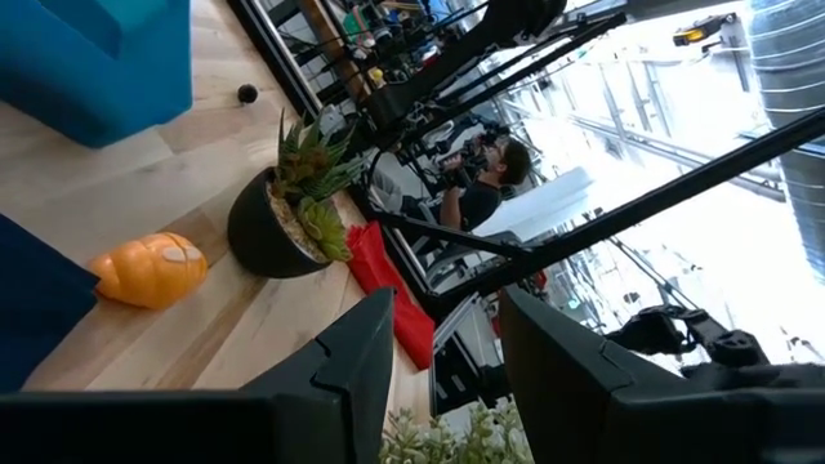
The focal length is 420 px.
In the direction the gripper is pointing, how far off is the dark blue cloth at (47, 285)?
0.079 metres

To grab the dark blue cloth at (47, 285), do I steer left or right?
Left

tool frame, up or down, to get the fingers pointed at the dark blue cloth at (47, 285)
Down

